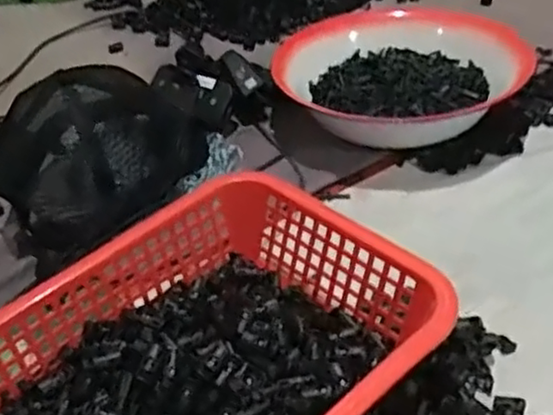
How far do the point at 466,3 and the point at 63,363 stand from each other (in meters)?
0.760

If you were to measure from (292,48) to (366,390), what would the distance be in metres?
0.440

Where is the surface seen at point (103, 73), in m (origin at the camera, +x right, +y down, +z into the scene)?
(-0.168, -0.129, 0.634)

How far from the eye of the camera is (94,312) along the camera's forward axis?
0.471 meters

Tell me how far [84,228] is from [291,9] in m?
0.497

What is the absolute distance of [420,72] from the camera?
760mm

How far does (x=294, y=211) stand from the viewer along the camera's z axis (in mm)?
522

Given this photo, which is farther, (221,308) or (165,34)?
(165,34)

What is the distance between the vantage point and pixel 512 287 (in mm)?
560

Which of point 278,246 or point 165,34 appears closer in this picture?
point 278,246

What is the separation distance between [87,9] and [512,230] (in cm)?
67.2

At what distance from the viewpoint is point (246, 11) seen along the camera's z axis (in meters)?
0.910

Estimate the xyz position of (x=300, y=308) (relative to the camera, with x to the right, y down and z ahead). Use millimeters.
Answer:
(17, 77, 501)

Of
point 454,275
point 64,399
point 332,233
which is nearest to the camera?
point 64,399

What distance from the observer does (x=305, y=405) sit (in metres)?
0.414

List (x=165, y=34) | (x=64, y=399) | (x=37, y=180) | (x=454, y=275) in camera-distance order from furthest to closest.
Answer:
(x=165, y=34) → (x=37, y=180) → (x=454, y=275) → (x=64, y=399)

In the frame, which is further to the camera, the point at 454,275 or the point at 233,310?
the point at 454,275

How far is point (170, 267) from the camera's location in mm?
517

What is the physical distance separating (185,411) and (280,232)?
0.170 m

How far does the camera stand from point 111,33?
2.979ft

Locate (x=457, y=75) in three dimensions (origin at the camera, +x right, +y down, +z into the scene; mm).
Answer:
(190, -140, 746)

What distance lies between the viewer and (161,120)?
651 millimetres

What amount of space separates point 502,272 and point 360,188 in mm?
153
